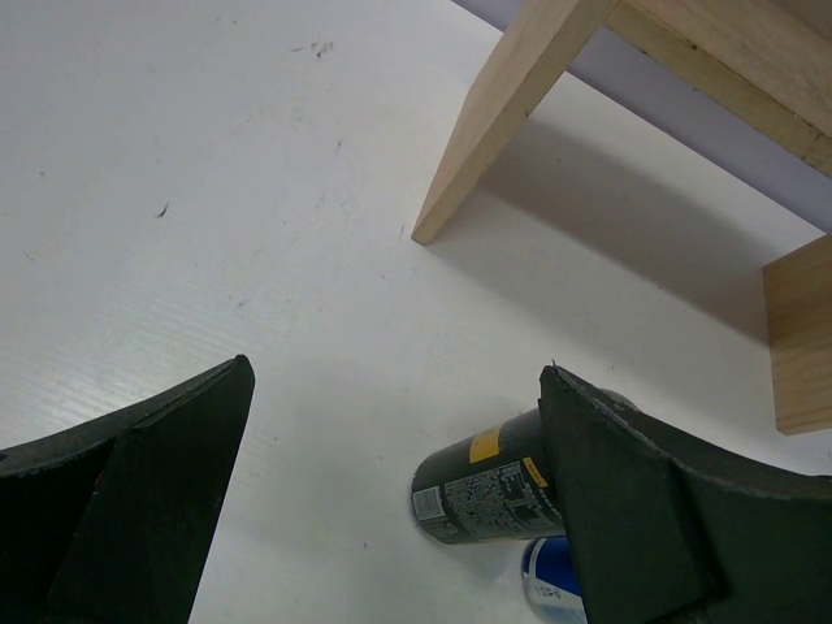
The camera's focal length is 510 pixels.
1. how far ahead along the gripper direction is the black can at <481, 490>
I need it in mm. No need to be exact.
7 millimetres.
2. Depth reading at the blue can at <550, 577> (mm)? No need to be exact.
291 millimetres.
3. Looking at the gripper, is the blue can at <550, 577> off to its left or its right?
Right.
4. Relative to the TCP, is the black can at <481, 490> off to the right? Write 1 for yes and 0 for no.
1
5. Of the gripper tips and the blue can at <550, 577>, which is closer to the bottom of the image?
The blue can at <550, 577>.
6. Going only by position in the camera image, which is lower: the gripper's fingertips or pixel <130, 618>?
Pixel <130, 618>.
